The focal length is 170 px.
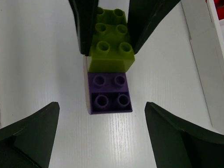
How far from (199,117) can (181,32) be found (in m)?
0.167

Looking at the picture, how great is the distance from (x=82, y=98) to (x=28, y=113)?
11.3 cm

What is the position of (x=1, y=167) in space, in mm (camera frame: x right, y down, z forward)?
(-43, 33, 65)

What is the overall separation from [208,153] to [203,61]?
0.914 feet

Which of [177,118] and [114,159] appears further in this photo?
[114,159]

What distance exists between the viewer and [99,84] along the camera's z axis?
0.129 metres

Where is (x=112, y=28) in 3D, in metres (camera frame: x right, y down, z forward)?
(0.000, -0.041, 0.128)

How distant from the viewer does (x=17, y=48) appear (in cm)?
32.9

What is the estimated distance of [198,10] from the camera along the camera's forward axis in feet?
0.908

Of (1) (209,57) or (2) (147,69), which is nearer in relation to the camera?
(1) (209,57)

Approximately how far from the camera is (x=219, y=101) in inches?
11.40

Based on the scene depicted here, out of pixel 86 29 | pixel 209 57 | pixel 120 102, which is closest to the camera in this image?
pixel 86 29

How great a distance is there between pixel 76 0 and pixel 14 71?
303 millimetres

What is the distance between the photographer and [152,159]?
344 mm

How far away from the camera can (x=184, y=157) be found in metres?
0.082

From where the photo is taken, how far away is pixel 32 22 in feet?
1.074

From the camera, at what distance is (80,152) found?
0.341m

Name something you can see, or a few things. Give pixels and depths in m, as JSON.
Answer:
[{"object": "tray", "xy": [207, 62], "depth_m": 0.293}]
